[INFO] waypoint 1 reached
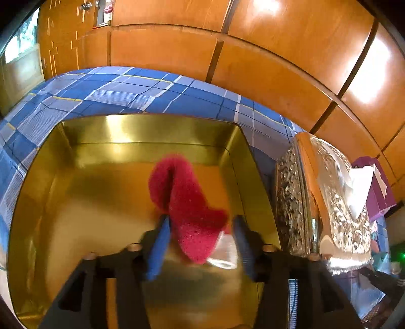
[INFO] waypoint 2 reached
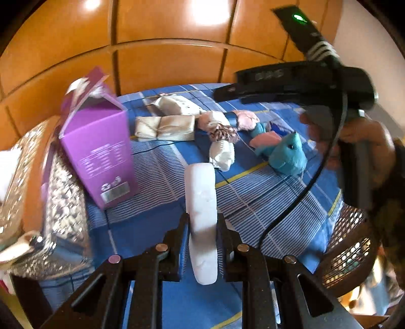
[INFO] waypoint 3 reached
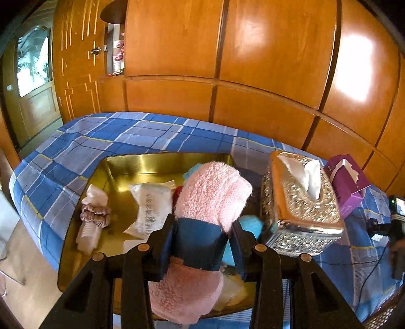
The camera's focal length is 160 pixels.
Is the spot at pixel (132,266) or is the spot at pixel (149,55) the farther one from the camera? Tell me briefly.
The spot at pixel (149,55), by depth.
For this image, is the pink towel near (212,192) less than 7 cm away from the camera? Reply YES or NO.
NO
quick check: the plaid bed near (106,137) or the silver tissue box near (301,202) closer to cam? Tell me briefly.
The silver tissue box is the nearer one.
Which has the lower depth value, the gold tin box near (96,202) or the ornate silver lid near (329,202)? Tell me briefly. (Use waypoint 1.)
The ornate silver lid, I think.
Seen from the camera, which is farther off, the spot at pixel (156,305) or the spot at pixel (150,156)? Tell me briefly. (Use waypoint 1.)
The spot at pixel (150,156) is the more distant one.
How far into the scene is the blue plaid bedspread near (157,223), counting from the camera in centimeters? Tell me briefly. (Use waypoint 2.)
It's about 17.0 cm away.
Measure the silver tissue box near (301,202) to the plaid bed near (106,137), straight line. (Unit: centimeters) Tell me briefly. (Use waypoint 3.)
Around 53.5 cm.
